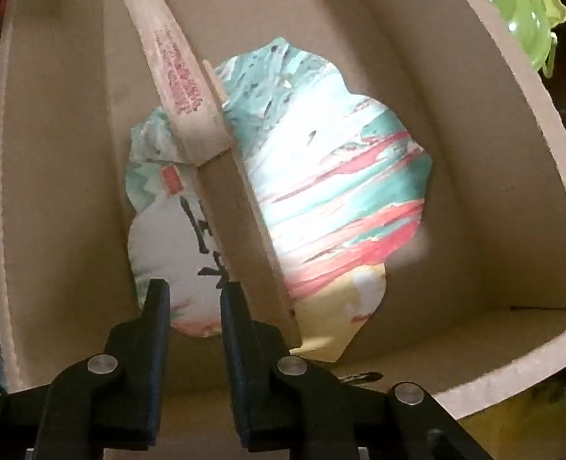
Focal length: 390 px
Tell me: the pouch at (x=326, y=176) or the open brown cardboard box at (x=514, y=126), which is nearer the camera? open brown cardboard box
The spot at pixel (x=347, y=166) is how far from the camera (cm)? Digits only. 22.9
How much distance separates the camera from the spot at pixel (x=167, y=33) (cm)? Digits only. 25.4
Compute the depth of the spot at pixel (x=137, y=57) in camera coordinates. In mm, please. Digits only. 274
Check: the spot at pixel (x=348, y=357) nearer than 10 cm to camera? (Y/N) N.
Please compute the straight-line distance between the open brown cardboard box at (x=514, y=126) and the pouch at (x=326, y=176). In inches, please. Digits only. 4.8
